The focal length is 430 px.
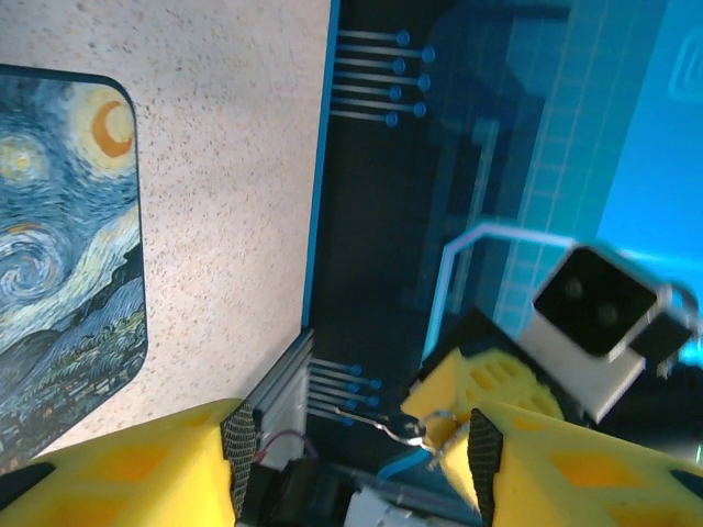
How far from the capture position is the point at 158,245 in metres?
0.309

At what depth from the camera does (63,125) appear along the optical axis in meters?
0.135

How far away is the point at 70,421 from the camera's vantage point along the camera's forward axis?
0.534ft

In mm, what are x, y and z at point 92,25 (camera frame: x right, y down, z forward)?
(-136, -125, 223)

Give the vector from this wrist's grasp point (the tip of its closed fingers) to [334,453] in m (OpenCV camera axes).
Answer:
(-0.034, 0.336, 0.732)

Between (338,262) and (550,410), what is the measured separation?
1.823 feet

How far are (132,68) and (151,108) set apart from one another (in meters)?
0.027

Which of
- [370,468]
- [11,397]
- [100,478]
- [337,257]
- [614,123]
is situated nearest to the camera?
[100,478]

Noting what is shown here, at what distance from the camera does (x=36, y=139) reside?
0.128 metres

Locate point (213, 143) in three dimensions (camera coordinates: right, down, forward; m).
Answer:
(-0.114, -0.099, 0.352)

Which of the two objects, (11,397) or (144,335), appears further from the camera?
(144,335)

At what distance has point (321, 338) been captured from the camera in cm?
76.1

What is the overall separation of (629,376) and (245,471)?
0.564ft

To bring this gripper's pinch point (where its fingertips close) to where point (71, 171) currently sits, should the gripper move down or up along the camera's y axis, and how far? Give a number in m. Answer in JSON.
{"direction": "up", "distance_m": 0.065}

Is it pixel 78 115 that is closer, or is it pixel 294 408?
pixel 78 115

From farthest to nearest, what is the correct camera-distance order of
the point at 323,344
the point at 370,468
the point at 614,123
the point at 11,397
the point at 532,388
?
the point at 370,468 → the point at 323,344 → the point at 614,123 → the point at 532,388 → the point at 11,397

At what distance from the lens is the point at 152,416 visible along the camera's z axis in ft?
1.114

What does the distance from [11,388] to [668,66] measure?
0.702m

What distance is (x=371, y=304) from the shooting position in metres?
0.720

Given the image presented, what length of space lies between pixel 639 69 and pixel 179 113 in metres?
0.561

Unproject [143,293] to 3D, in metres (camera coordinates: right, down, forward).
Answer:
(-0.093, 0.014, 0.190)

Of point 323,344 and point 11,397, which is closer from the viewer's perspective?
point 11,397

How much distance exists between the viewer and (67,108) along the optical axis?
0.135m

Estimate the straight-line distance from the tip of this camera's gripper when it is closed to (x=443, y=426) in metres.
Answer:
0.061

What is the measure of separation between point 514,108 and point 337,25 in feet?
0.915

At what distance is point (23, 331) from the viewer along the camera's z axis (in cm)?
13.6

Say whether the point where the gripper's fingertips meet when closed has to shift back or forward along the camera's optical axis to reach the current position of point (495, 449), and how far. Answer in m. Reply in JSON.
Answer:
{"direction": "back", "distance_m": 0.018}
